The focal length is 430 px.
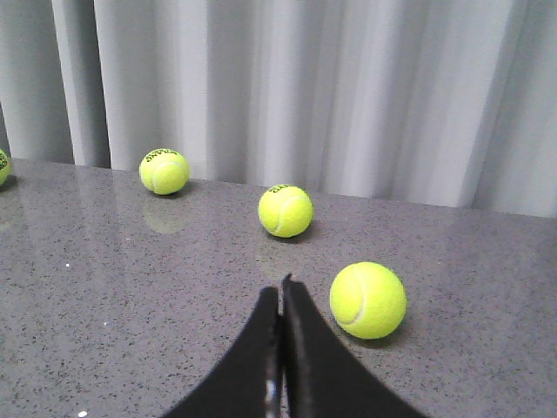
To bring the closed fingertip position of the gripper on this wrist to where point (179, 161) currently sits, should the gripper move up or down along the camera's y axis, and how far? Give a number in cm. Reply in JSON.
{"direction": "up", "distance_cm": 8.5}

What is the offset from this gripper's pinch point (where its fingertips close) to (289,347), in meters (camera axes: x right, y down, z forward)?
(0.000, -0.001, -0.027)

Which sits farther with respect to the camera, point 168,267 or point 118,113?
point 118,113

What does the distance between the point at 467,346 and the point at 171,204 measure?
0.401 m

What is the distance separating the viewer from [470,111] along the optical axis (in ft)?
1.975

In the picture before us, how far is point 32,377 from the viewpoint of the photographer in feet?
1.061

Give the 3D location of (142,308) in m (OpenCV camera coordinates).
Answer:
(-0.124, 0.102, 0.400)

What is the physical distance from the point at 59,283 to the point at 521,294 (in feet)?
1.557

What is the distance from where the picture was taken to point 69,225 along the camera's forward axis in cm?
52.8

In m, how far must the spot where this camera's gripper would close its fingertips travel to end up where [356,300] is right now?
0.255

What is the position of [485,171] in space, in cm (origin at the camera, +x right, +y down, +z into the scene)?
(32.4, -4.2, 66.9)

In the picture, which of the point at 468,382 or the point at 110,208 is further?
the point at 110,208

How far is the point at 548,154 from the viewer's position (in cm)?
62.1

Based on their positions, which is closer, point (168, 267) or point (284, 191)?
point (168, 267)

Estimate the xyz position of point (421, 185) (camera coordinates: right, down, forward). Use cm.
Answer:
(22.9, -2.2, 67.6)

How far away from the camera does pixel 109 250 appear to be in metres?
0.484

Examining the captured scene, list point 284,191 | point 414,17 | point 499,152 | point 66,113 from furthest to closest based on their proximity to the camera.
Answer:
1. point 66,113
2. point 499,152
3. point 414,17
4. point 284,191

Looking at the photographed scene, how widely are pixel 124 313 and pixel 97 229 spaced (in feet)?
0.547

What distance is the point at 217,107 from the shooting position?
2.089ft

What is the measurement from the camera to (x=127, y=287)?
427 millimetres

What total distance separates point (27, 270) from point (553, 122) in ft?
2.255

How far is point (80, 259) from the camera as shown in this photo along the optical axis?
465 millimetres

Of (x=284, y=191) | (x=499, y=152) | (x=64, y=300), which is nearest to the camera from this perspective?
(x=64, y=300)

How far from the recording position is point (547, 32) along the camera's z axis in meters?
0.571

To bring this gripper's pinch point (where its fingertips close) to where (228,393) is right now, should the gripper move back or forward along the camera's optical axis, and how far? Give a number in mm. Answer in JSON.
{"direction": "back", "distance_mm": 49}

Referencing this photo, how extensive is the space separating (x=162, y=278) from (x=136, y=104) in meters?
0.333

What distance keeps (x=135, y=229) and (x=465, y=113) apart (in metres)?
0.472
